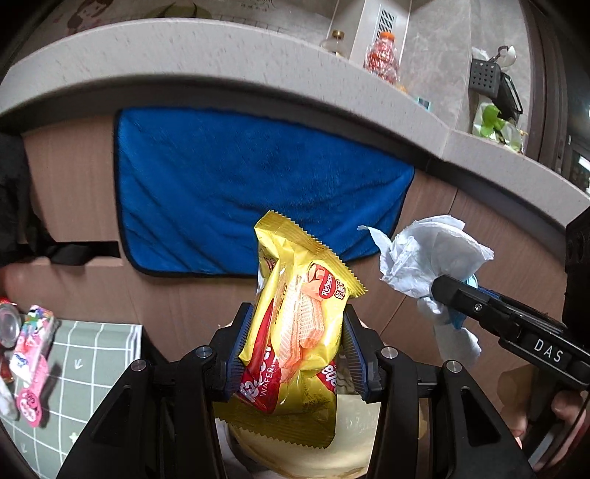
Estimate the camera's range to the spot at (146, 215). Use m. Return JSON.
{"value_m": 0.171}
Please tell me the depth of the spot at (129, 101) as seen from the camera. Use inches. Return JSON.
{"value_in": 4.7}
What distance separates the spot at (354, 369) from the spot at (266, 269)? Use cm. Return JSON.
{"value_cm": 6.2}
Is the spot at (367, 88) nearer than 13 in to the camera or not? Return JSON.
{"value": true}
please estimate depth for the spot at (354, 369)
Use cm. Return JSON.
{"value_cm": 7.9}
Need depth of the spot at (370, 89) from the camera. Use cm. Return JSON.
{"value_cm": 17.8}
